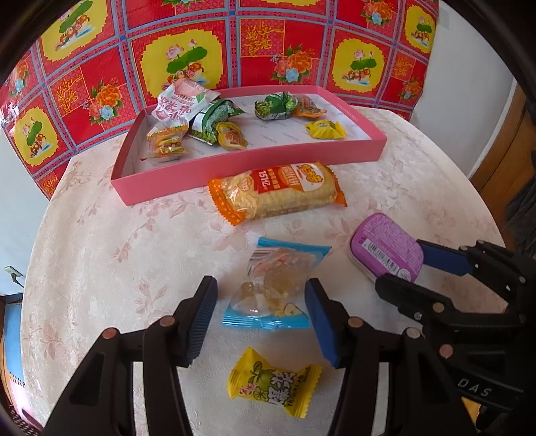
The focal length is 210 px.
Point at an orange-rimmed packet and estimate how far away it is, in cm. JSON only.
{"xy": [255, 194], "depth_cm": 14.4}
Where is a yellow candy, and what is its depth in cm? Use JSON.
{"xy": [254, 380], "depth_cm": 8.1}
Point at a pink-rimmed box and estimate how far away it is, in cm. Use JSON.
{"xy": [138, 180], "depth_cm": 14.4}
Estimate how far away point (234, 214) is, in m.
0.147
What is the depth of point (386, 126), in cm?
25.8
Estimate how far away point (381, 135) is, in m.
0.187
